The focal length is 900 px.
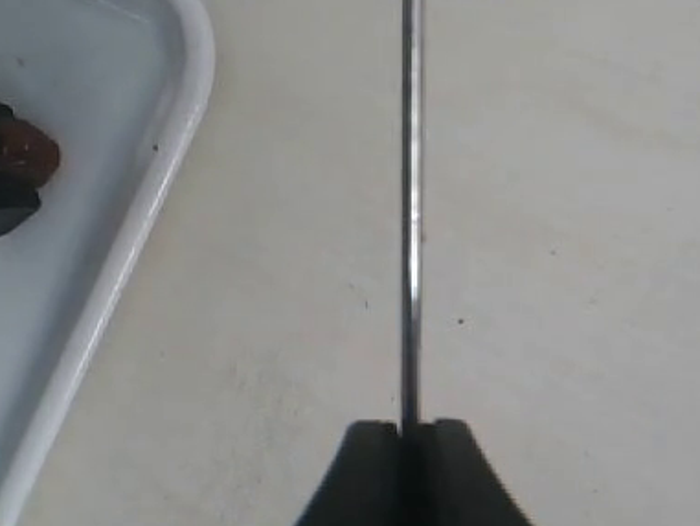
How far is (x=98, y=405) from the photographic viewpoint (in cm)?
22.8

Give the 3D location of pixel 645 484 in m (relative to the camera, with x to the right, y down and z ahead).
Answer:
(0.060, 0.045, 0.183)

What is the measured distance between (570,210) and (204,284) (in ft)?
0.291

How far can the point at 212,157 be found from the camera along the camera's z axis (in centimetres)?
22.1

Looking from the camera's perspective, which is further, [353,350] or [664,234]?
[353,350]

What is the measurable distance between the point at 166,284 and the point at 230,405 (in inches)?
1.32

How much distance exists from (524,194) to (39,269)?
0.408ft

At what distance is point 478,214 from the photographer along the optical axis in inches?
7.78

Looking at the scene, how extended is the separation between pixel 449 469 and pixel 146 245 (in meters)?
0.141

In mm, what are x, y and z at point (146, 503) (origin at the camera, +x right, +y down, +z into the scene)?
(-49, 57, 223)

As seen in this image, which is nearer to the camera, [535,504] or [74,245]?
[535,504]

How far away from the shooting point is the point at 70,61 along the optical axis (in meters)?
0.235

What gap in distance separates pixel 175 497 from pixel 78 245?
0.066m

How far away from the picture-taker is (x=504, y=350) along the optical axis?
0.638ft

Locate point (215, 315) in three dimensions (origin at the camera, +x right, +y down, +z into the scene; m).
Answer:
(-0.032, 0.012, 0.219)

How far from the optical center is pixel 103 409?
8.97 inches

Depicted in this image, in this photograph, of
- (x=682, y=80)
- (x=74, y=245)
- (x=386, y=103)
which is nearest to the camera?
(x=682, y=80)

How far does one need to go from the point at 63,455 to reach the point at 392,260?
0.319 feet

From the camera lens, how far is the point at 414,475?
103 mm

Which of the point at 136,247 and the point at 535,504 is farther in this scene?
the point at 136,247

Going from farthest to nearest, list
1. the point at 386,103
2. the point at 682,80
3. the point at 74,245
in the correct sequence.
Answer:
the point at 74,245
the point at 386,103
the point at 682,80

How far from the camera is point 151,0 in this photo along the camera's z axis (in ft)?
0.749

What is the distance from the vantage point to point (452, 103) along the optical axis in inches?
7.90
